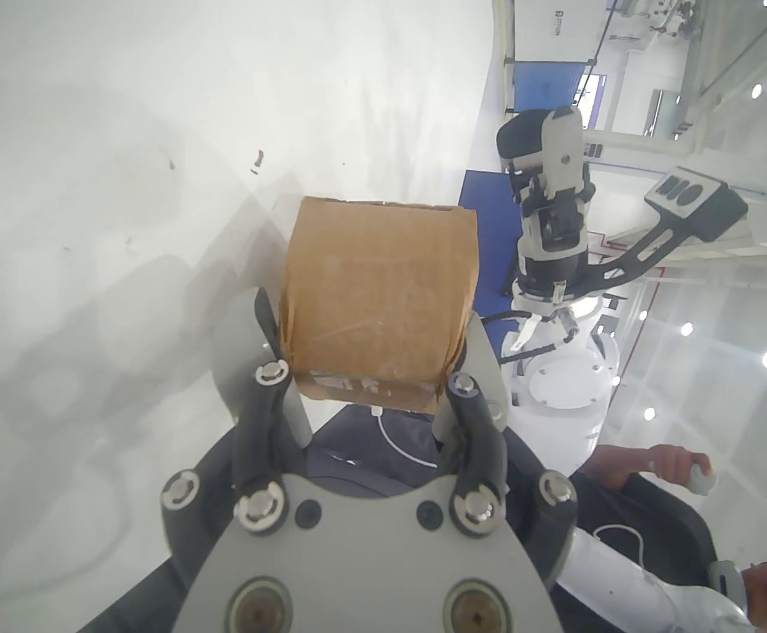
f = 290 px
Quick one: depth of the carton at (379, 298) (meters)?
0.11 meters

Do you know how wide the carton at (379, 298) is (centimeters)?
7 centimeters

